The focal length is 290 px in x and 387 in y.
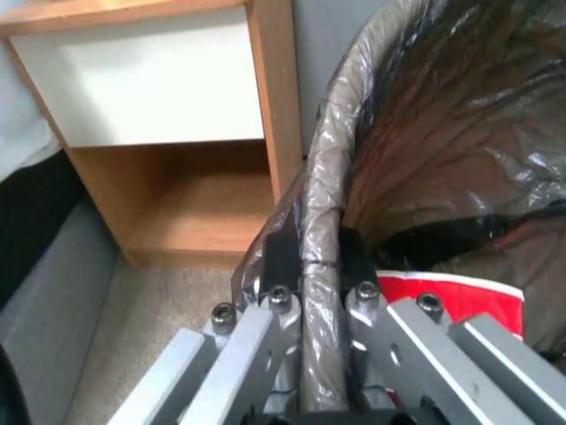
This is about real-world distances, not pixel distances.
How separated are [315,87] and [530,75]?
583mm

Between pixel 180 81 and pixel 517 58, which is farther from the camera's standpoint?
pixel 180 81

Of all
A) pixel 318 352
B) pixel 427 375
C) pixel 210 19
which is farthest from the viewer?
pixel 210 19

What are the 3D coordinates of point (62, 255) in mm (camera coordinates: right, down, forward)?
(-413, 57, 543)

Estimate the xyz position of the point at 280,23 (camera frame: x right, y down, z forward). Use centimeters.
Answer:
(0.0, -24.9, 49.6)

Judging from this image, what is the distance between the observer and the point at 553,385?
0.215 feet

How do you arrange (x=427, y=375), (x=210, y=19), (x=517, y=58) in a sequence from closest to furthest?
(x=427, y=375) < (x=517, y=58) < (x=210, y=19)

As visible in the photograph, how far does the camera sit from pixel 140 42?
0.380m

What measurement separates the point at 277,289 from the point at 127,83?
42.3 centimetres

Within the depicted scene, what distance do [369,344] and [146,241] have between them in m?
0.651

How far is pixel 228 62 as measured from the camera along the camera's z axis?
376 mm

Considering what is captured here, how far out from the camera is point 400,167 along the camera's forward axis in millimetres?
204

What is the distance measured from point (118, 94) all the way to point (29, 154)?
180 millimetres

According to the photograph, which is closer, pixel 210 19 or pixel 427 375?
pixel 427 375

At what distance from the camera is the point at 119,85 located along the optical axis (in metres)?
0.425

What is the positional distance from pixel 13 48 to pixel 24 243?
22.9 cm

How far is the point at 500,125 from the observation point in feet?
0.647

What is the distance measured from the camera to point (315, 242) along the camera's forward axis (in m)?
0.109

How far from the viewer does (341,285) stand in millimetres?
109

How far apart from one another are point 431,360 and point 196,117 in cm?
41.8

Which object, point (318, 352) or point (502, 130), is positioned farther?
point (502, 130)

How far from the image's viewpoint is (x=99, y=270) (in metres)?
0.628

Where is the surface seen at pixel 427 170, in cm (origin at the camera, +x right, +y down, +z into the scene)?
(11.1, -2.5, 21.4)
